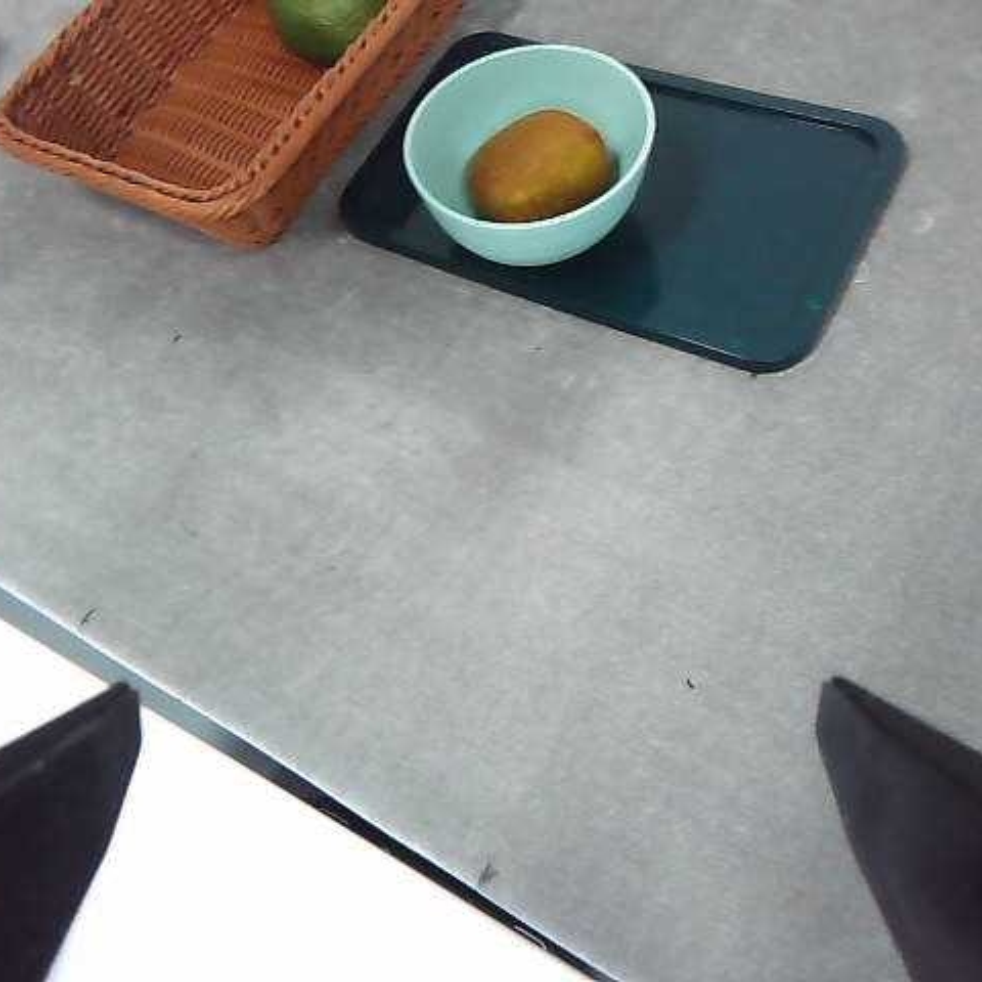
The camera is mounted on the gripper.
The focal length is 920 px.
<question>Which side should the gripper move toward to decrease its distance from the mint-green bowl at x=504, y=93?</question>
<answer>right</answer>
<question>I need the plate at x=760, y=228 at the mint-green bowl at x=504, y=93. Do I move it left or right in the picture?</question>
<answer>left</answer>
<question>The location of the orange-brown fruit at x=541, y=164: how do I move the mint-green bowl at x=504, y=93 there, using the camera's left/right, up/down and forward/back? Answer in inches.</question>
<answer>right: 0.7, down: 1.9, back: 1.4</answer>
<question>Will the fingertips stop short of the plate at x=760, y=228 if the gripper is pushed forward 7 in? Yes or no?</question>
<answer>yes</answer>
